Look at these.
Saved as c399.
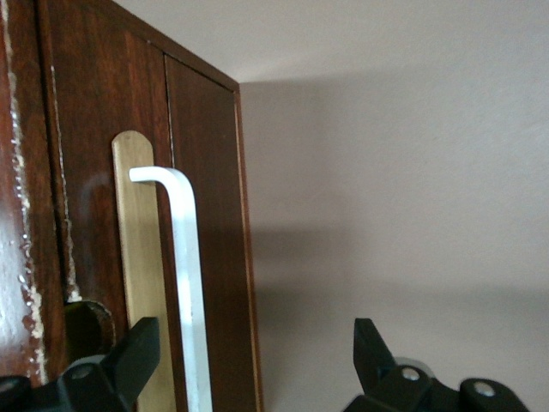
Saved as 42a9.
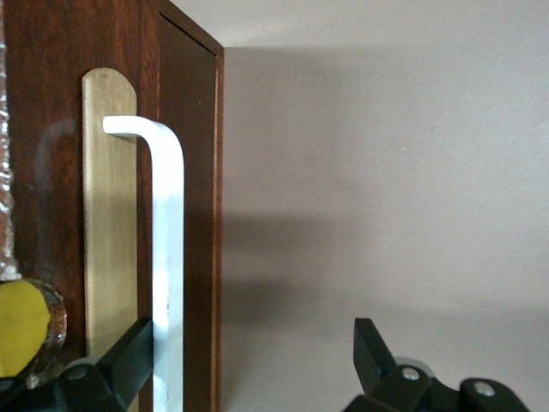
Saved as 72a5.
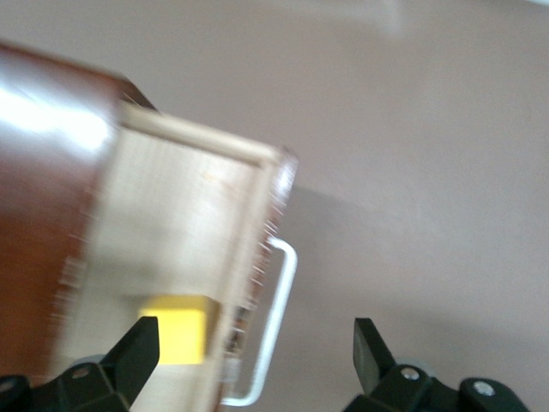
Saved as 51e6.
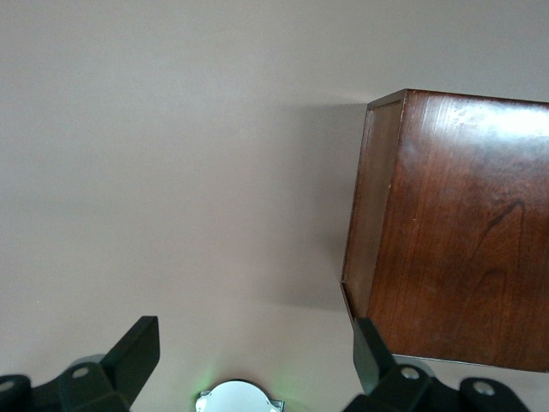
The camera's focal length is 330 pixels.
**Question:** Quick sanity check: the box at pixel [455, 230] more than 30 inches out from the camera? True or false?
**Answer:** False.

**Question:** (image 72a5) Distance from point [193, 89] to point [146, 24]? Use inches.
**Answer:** 4.2 inches.

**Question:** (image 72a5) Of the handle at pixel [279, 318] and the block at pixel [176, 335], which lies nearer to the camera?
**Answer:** The block.

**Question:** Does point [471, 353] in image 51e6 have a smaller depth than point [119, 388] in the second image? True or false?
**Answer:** False.

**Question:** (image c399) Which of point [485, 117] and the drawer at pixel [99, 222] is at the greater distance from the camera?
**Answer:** Point [485, 117].

